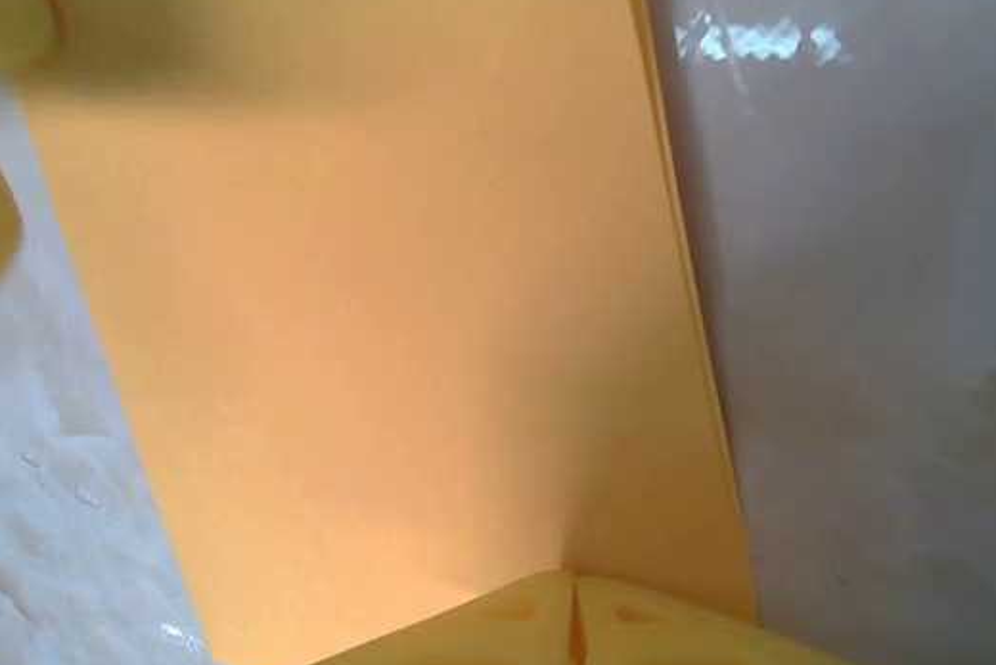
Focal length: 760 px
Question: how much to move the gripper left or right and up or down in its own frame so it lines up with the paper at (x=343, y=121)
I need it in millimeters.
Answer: You'd move 25 mm left and 57 mm up.

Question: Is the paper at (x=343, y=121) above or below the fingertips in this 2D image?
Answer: In the 2D image, the paper at (x=343, y=121) is above the fingertips.

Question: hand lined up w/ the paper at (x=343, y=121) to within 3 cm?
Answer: Nope.

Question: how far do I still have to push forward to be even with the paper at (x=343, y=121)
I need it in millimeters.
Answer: 12 mm in the pointing direction.

